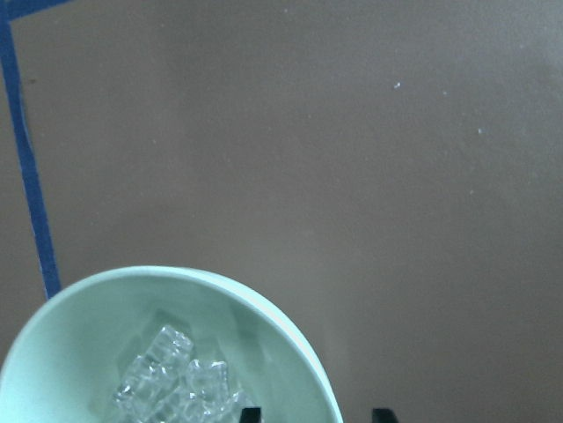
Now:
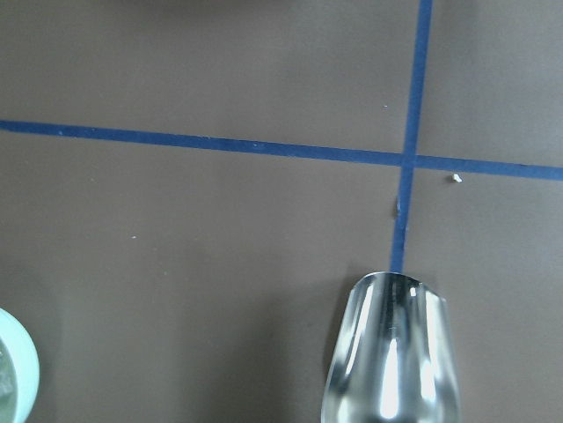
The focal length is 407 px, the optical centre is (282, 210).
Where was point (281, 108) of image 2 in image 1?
out of view
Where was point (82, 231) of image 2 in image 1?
[293, 110]
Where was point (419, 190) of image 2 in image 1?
out of view
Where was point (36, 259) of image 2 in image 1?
[228, 186]
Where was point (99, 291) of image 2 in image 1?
[358, 204]
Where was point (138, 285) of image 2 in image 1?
[428, 170]
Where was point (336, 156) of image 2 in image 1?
out of view
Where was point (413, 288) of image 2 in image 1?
out of view
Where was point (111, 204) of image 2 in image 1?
[332, 42]
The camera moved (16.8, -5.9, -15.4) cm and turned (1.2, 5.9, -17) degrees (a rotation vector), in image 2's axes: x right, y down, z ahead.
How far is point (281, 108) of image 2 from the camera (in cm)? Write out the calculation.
Same point in image 1: out of view, so can't triangulate
Depth by eye ~ 33.2 cm
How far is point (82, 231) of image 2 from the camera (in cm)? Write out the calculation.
Same point in image 1: (293, 110)
Lens distortion: small
Corrected for the turn = (293, 110) rotated by (-1.2, -5.9, 17) degrees = (279, 120)
Disparity in x = 279 - 82 = 197 px
Pixels from centre = 279 - 282 = -3 px
Depth = (focal length * move right - pixels from centre * move ahead) / disparity = (407 * 16.8 - (-3) * (-15.4)) / 197 = (6837.6 - 46.2) / 197 = 6791.4 / 197 = 34.5 cm
